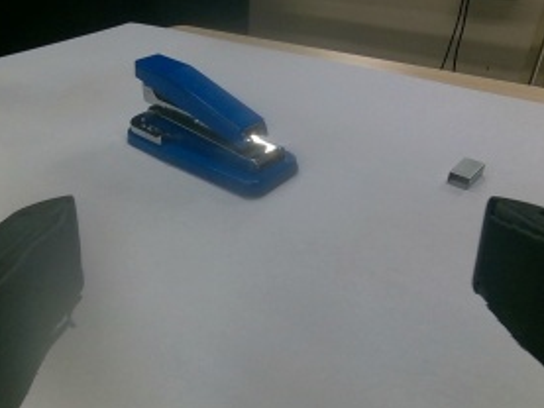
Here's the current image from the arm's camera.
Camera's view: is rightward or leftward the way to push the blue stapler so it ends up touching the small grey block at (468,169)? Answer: Rightward
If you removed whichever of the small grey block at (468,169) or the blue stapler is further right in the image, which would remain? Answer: The blue stapler
